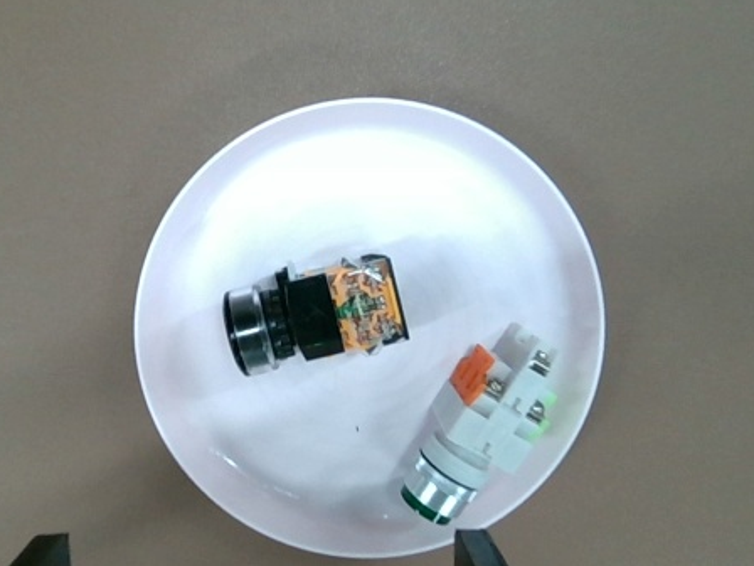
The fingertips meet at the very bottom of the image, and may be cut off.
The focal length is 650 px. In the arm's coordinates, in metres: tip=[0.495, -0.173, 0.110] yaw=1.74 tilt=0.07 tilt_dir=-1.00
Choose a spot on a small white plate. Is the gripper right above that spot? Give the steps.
Small white plate: at (303, 447)
Going straight down, the gripper lands at: (294, 407)
Offset right in the image ~ 0.004 m
Offset up in the image ~ -0.018 m
Image right, in the arm's axes = (cos(yaw), sin(yaw)) = (cos(1.74), sin(1.74)) = (-0.168, 0.986)
Image up, in the arm's axes = (-sin(yaw), cos(yaw)) = (-0.986, -0.168)
Move = offset right * image right + offset up * image up = 0.004 * (-0.168, 0.986) + (-0.018) * (-0.986, -0.168) = (0.017, 0.007) m
Target = tip + move = (0.495, -0.173) + (0.017, 0.007) = (0.512, -0.166) m
Distance to move = sqrt(0.017**2 + 0.007**2) = 0.018 m
Lined up (within 0.02 m)? 0.018 < 0.02, so yes
